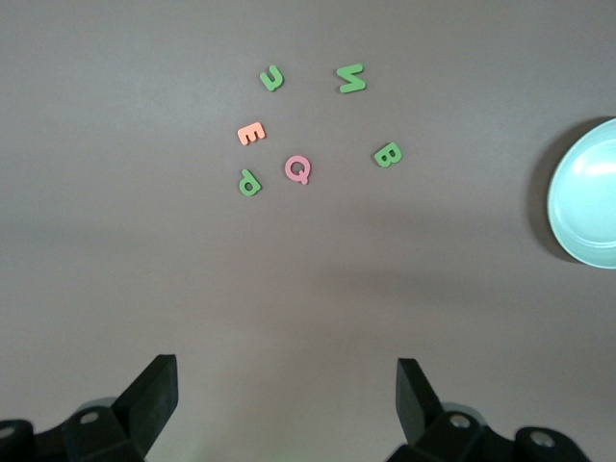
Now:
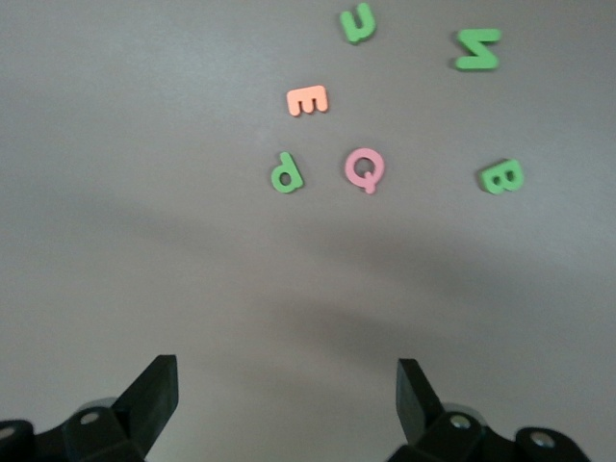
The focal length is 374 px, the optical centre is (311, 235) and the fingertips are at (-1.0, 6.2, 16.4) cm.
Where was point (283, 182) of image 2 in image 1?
[247, 189]
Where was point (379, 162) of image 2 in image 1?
[306, 162]
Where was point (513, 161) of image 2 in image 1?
[392, 143]
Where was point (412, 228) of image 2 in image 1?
[338, 200]
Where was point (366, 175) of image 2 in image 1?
[300, 173]
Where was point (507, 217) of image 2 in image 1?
[398, 179]
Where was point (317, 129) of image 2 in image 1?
[262, 150]
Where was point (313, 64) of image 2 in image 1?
[249, 109]
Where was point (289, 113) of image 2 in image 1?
[241, 143]
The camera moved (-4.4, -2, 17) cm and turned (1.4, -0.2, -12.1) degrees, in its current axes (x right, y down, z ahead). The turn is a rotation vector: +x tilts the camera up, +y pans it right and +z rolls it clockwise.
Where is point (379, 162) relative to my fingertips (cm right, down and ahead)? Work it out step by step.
Match in image 1: (306, 162)
Lens distortion: small
With the camera's turn undone = (306, 162) rotated by (-1.4, 0.2, 12.1) degrees = (322, 172)
Parallax in x = 322 - 379 = -57 px
Pixels from centre = 322 - 311 = 11 px
Depth = (focal length × move right - pixels from centre × move ahead) / parallax = (374 × (-4.4) - 11 × 17) / (-57) = (-1645.6 - 187) / (-57) = -1832.6 / (-57) = 32.2 cm
Right of the camera = (x - centre x) × depth / focal length = (379 - 311) × 32.2 / 374 = 5.9 cm
Down from the camera = (y - centre y) × depth / focal length = (162 - 235) × 32.2 / 374 = -6.3 cm
Offset = (right, down, depth) - fingertips = (5.9, -6.3, 32.2) - (-1.0, 6.2, 16.4) = (6.9, -12.5, 15.8) cm
Is that point where the fingertips would close? no
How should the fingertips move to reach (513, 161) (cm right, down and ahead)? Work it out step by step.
Match in image 1: (392, 143)
Lens distortion: small
With the camera's turn undone = (392, 143) rotated by (-1.4, 0.2, 12.1) degrees = (409, 172)
Parallax in x = 409 - 513 = -104 px
Pixels from centre = 409 - 311 = 98 px
Depth = (focal length × move right - pixels from centre × move ahead) / parallax = (374 × (-4.4) - 98 × 17) / (-104) = (-1645.6 - 1666) / (-104) = -3311.6 / (-104) = 31.8 cm
Right of the camera ≈ 17.3 cm
Down from the camera ≈ -6.4 cm
Offset = (right, down, depth) - fingertips = (17.3, -6.4, 31.8) - (-1.0, 6.2, 16.4) = (18.3, -12.6, 15.4) cm
Is that point where the fingertips would close? no
